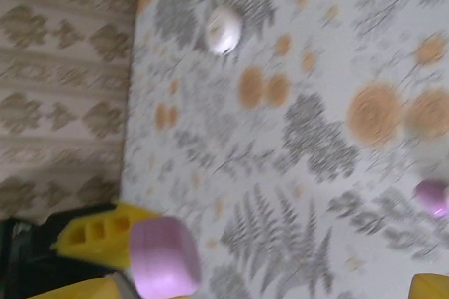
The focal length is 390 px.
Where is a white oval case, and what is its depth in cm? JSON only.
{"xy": [224, 29], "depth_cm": 38.0}
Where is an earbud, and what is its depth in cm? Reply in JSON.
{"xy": [440, 197], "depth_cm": 20.8}
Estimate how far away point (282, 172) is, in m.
0.332
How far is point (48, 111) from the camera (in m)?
0.665
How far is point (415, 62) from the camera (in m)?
0.235
